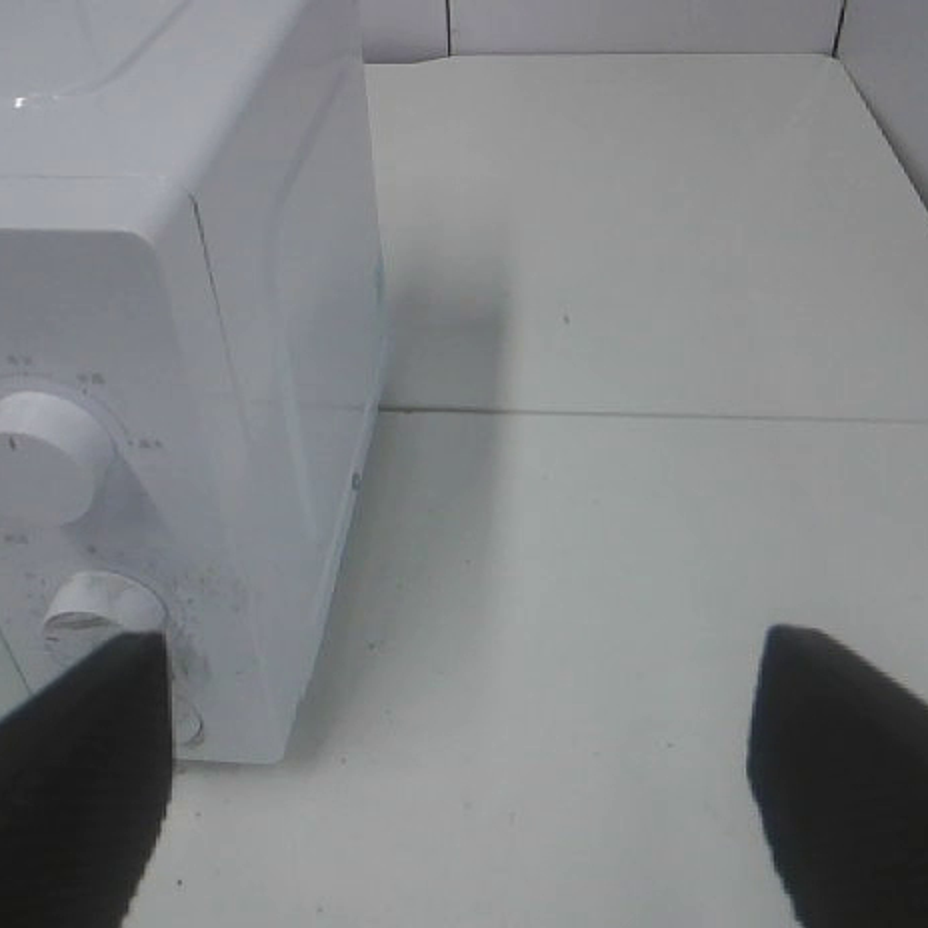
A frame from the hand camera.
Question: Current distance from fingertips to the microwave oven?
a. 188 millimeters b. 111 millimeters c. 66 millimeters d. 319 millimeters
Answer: a

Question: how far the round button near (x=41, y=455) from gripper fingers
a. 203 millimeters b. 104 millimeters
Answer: a

